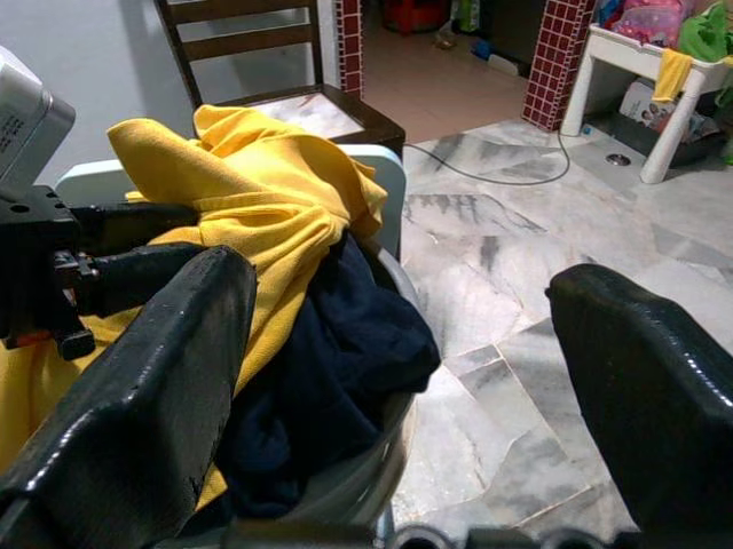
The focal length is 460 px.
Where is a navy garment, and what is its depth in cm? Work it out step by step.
Pixel: (360, 345)
Endpoints: (270, 363), (381, 432)
Span in pixels = sqrt((381 - 270)^2 + (432 - 363)^2) = 131 px
Real span: about 7.8 cm
Depth = focal length * real span / span in pixels = 460 * 7.8 / 131 = 27.4 cm
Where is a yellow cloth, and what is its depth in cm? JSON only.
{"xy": [676, 63], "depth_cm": 130.9}
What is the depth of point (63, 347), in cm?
18.0
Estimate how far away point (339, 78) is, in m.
1.283
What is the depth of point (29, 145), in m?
0.156
